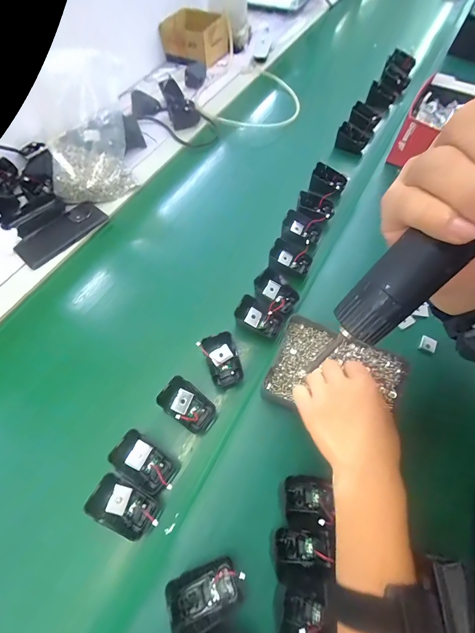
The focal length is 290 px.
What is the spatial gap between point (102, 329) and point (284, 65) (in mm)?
1171

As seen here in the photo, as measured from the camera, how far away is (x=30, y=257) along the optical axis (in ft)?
1.677

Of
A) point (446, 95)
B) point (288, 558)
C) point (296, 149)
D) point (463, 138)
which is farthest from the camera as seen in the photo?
point (296, 149)

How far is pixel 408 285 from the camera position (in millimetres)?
158

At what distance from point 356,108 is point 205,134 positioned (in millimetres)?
340

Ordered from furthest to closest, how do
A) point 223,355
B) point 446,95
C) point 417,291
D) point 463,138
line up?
point 446,95 → point 223,355 → point 417,291 → point 463,138

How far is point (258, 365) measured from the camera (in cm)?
43.0

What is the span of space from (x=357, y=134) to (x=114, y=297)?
28.75 inches

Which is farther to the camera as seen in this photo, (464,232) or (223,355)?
(223,355)

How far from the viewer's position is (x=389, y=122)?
65.7 cm

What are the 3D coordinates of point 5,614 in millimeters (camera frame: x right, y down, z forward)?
(-861, 1106, 1085)

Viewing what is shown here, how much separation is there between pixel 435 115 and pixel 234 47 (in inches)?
22.97

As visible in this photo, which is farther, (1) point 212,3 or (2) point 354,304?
(1) point 212,3

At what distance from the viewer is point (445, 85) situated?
598mm

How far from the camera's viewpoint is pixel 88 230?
531 millimetres

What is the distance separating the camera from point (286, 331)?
409mm

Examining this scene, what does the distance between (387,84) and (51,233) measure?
2.665 feet

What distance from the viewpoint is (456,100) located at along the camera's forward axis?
0.592 meters

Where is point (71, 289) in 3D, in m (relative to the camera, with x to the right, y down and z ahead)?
(-0.387, -0.062, 0.680)

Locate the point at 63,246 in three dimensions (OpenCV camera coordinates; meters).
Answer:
(-0.307, -0.123, 0.516)

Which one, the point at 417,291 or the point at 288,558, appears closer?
the point at 417,291

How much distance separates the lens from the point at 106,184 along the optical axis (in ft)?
1.825

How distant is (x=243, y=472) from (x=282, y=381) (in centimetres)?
14.5
